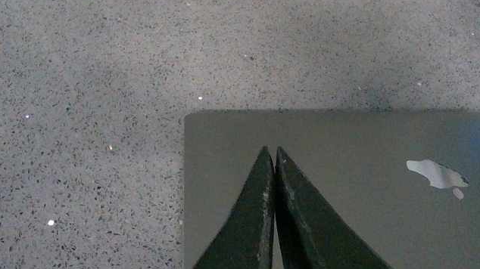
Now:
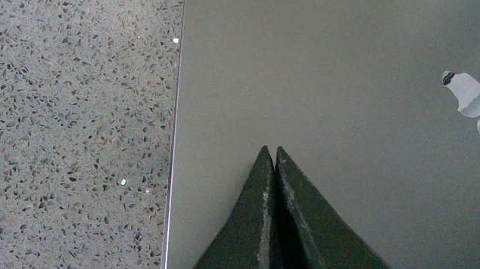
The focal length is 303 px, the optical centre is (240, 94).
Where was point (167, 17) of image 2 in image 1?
[172, 185]
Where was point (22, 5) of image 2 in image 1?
[70, 196]
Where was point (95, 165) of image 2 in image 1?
out of view
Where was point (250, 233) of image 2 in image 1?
on the gripper
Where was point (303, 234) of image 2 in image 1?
on the gripper
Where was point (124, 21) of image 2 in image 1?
[141, 195]
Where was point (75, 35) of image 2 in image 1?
[107, 213]
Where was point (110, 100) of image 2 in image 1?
[135, 263]
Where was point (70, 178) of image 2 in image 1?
out of view
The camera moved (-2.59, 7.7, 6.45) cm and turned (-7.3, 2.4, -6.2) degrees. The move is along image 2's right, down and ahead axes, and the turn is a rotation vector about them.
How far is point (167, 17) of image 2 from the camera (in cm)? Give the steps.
Match in image 1: (172, 185)
Lens distortion: small
Corrected for the turn = (172, 185) rotated by (7.3, -2.4, 6.2) degrees = (153, 137)
Shift in y = 137 − 17 = 120 px
Pixels from centre = 137 − 94 = 43 px
Depth = (focal length × move down − pixels from centre × move ahead) / shift = (303 × 7.7 − 43 × 6.45) / 120 = (2333.1 − 277.35) / 120 = 2055.75 / 120 = 17.1 cm
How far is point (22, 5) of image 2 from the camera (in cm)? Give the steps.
Match in image 1: (70, 196)
Lens distortion: small
Corrected for the turn = (70, 196) rotated by (7.3, -2.4, 6.2) degrees = (50, 137)
Shift in y = 137 − 5 = 132 px
Pixels from centre = 137 − 94 = 43 px
Depth = (focal length × move down − pixels from centre × move ahead) / shift = (303 × 7.7 − 43 × 6.45) / 132 = (2333.1 − 277.35) / 132 = 2055.75 / 132 = 15.6 cm
